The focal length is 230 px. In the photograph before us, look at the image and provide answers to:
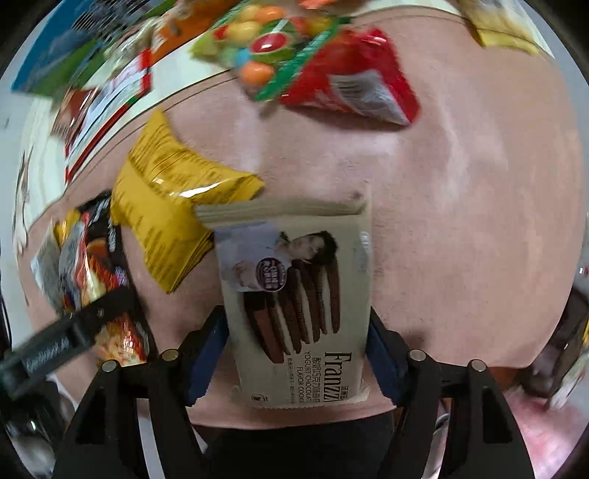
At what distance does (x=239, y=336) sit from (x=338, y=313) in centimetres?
4.5

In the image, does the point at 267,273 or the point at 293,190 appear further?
the point at 293,190

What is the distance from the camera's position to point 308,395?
0.099 meters

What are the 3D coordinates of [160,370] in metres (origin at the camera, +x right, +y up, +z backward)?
(-0.049, -0.044, -0.062)

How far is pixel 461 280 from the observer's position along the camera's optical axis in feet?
0.363

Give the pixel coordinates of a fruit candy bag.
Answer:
[265,44]

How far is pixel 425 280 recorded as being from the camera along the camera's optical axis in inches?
4.49

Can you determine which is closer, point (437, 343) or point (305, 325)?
point (305, 325)

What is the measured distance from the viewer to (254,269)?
0.289 feet

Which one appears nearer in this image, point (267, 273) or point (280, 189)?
point (267, 273)

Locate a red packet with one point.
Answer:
(353, 92)

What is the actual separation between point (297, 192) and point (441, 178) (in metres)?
0.085

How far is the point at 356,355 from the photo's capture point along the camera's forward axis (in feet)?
0.305

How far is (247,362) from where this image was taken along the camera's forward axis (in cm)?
9.7

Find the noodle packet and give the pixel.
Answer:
(88,258)

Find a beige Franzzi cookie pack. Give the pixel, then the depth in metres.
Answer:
(294,287), 0.088 metres

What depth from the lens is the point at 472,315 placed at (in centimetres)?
11.2

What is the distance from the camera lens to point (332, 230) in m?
0.084

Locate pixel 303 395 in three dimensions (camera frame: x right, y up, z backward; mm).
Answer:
(4, -75, -99)

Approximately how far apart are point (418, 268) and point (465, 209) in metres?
0.049

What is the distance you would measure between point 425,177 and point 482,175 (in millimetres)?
47
